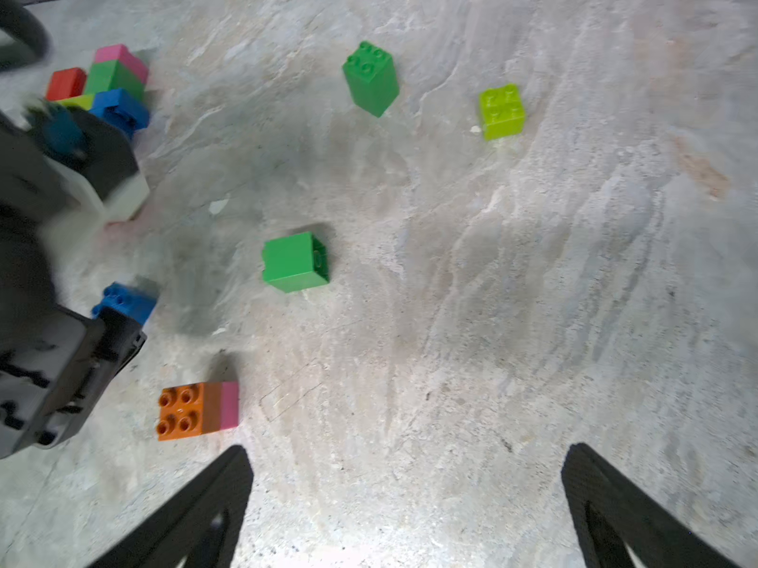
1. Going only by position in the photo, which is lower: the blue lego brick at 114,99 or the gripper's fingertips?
The gripper's fingertips
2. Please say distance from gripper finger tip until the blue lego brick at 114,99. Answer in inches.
16.7 in
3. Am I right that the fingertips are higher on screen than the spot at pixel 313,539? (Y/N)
Y
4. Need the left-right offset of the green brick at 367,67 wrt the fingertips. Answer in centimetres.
Left by 3.0 cm
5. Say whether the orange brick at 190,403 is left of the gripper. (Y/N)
Y
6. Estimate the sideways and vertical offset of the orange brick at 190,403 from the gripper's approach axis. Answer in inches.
Left by 5.6 in, down by 3.0 in
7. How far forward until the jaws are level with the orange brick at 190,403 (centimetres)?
9.3 cm
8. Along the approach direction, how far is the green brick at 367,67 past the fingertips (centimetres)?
25.6 cm
